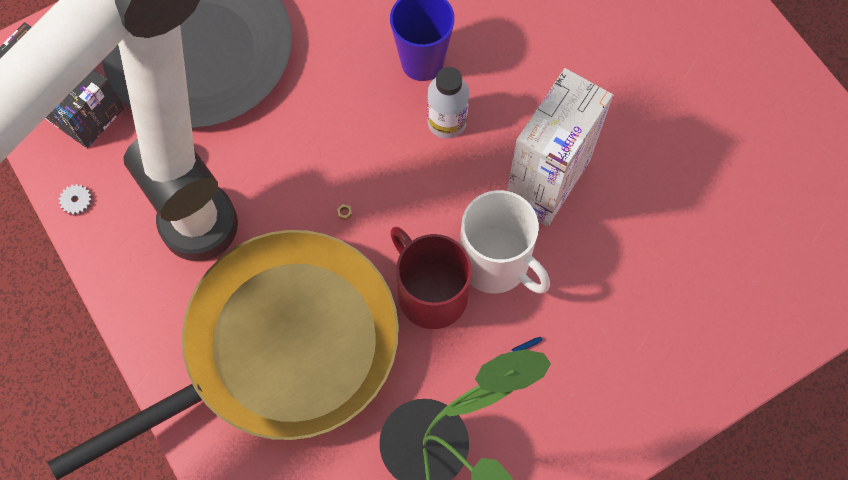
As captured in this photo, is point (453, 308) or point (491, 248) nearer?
point (453, 308)

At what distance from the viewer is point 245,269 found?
4.089ft

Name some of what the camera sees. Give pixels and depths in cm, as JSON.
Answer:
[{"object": "gear", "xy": [72, 195], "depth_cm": 128.7}, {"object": "mug", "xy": [501, 238], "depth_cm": 127.3}]

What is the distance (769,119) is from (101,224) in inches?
32.39

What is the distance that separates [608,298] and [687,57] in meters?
0.339

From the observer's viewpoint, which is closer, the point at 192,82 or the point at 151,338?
the point at 151,338

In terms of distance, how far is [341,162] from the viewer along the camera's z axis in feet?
4.301

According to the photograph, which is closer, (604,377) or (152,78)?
(152,78)

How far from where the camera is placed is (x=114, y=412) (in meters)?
2.012

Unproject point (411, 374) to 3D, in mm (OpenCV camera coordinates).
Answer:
(-14, 153, 1221)

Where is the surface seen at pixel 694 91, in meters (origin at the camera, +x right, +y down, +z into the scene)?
(0.337, -0.185, 1.344)

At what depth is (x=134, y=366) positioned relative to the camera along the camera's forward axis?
1.225 m

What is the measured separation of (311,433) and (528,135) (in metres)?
0.393

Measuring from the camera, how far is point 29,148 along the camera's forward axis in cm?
131.7

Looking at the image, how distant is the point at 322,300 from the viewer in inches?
49.09

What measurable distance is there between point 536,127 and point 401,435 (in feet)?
1.151

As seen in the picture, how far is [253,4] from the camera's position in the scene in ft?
4.505

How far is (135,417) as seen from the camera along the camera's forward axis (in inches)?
45.21
